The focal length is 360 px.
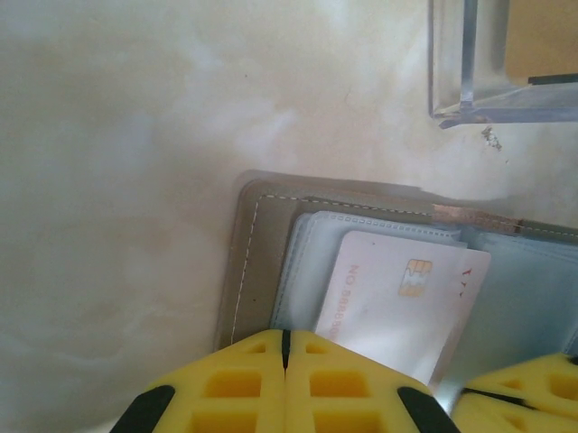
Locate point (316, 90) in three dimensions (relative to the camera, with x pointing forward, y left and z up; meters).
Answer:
(0.082, -0.008, 0.030)

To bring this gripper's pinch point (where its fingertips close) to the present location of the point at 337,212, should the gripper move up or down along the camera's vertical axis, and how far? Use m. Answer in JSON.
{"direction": "up", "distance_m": 0.036}

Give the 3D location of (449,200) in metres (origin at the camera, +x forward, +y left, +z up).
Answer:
(0.115, -0.054, 0.006)

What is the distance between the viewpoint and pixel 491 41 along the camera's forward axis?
100mm

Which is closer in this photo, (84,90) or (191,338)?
(84,90)

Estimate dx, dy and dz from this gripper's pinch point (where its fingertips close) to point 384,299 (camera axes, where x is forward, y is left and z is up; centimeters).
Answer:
(1.9, -3.1, 0.9)

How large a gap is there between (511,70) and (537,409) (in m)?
0.093

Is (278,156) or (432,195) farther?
(432,195)

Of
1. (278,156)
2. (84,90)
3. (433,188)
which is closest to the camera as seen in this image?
(84,90)

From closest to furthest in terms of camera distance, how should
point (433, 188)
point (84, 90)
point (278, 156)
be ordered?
1. point (84, 90)
2. point (278, 156)
3. point (433, 188)

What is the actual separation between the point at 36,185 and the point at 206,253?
1.40 inches

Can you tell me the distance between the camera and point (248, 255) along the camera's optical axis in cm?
8.7

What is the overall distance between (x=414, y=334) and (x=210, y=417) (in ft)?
0.286

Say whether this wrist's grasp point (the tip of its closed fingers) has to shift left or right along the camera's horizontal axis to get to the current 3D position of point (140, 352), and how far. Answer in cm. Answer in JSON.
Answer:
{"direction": "left", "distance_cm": 3.4}

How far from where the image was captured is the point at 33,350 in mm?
71

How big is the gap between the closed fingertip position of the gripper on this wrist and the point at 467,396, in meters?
0.057

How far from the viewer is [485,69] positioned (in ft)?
0.335

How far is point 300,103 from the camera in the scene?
8.1cm

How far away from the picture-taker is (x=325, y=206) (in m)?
0.095

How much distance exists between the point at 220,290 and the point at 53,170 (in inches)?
1.73

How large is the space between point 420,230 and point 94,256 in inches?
3.71

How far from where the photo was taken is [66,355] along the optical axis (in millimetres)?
75

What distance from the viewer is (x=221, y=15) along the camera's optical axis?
0.068 meters

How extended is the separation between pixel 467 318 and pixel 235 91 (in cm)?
12.1

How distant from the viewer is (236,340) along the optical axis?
0.301 feet

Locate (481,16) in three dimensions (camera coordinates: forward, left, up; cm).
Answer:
(9.7, -5.5, 5.6)

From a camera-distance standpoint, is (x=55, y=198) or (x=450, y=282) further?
(x=450, y=282)
